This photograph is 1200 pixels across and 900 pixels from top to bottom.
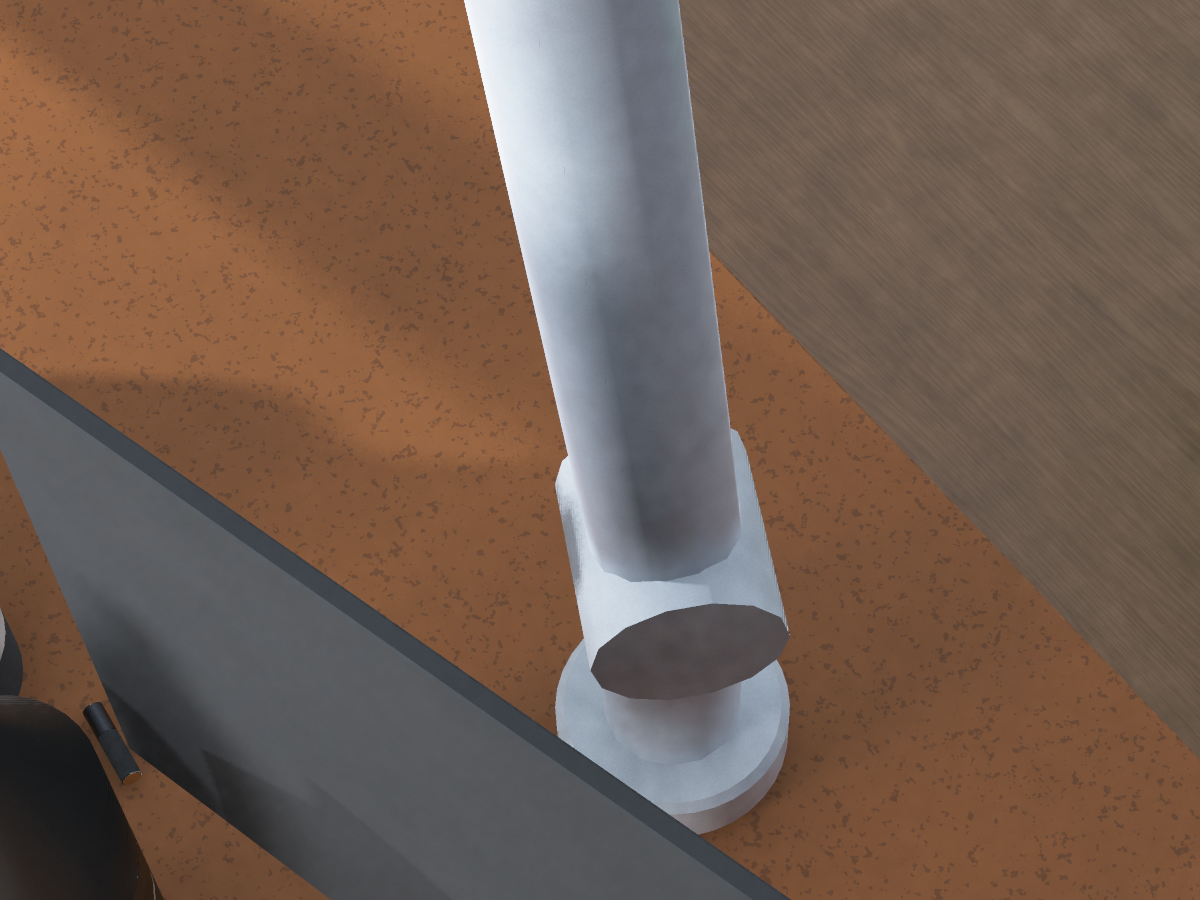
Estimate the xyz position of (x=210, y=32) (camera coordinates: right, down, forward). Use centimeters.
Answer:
(-22.3, -23.9, 151.7)

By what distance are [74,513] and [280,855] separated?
9.31 inches

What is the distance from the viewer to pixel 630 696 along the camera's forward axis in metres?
1.13

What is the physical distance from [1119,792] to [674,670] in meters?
0.27

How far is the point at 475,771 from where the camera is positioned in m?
0.84

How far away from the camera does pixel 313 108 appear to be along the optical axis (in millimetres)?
1486

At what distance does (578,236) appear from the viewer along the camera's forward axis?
87.1 cm

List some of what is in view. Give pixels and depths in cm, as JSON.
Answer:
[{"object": "battery", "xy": [112, 743], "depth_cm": 127.6}]

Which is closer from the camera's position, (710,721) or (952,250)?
(710,721)

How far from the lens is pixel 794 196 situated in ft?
7.78

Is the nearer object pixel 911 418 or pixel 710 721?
pixel 710 721

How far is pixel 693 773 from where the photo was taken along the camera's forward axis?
1.23 metres

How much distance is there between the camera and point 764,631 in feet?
3.62

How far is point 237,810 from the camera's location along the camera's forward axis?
109.6 centimetres

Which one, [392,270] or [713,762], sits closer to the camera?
[713,762]

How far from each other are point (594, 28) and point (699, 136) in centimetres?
164.1

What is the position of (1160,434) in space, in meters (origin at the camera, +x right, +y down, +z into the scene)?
(0.472, -0.013, 2.233)

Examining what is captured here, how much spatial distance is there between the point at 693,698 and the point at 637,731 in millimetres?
47
